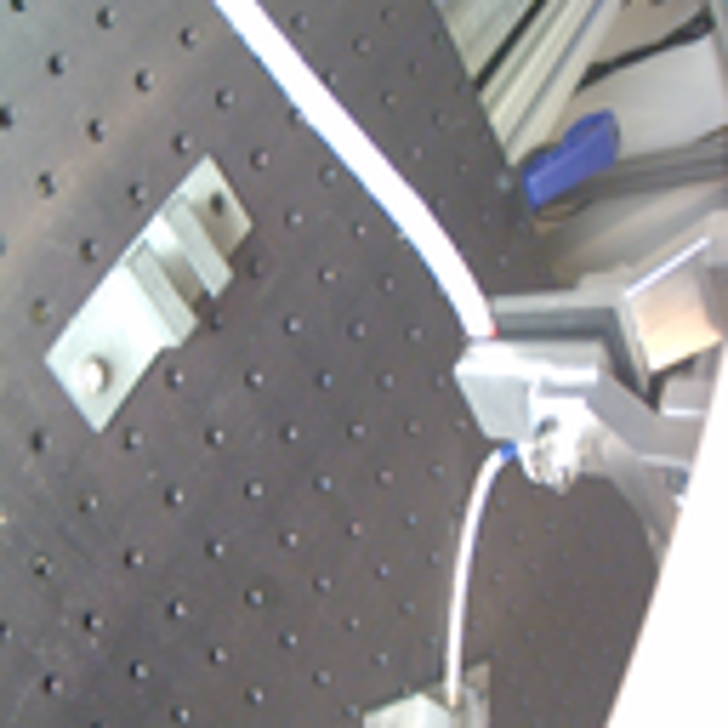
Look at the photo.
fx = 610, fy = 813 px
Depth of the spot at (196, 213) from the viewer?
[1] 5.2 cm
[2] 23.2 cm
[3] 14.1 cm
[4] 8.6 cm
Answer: 2
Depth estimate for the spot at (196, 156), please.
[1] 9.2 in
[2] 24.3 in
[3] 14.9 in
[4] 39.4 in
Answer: 1
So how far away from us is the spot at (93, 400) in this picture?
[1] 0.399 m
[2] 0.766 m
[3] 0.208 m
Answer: 3
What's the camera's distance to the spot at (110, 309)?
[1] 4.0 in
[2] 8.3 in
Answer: 2
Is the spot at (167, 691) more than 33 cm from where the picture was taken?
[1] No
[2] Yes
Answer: 1
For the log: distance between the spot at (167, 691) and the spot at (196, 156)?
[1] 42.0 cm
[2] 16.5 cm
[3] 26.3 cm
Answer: 2
